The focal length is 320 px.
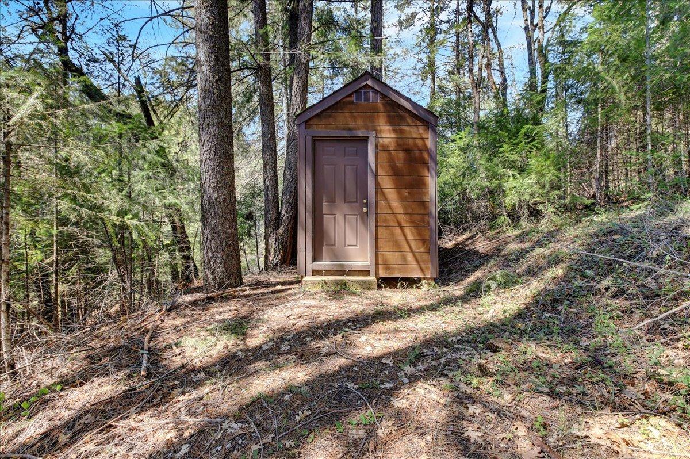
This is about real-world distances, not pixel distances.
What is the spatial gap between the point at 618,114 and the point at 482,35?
249 inches

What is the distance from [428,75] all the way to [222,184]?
31.8 ft

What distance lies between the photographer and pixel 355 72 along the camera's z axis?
8.36m

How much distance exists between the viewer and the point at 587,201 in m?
5.98

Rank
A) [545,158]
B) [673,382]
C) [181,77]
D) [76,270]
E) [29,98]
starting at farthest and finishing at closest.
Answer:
1. [181,77]
2. [545,158]
3. [76,270]
4. [29,98]
5. [673,382]

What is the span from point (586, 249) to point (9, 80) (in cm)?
680

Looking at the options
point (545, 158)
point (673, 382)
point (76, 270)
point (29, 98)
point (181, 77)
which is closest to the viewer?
point (673, 382)

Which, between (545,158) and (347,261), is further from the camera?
(545,158)

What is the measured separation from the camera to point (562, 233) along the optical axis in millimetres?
5379

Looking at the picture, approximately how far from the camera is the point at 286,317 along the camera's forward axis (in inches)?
151

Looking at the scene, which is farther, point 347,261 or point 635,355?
point 347,261

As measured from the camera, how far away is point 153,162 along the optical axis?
575 centimetres

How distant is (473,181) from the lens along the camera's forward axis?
23.5 ft

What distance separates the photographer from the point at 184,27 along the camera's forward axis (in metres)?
7.93

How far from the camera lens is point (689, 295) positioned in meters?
2.88

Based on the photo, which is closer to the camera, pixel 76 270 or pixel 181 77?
pixel 76 270

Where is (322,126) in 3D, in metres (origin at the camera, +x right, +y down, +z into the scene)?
(-0.37, -1.67, 5.21)

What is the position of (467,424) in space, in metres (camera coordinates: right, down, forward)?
(0.76, 1.21, 1.99)

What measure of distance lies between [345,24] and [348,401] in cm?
948

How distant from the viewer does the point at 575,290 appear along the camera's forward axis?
363cm

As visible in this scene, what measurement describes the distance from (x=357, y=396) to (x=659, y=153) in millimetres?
6100

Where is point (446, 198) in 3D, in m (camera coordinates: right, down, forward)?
(2.65, -0.82, 8.34)

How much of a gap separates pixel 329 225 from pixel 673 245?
4.25m
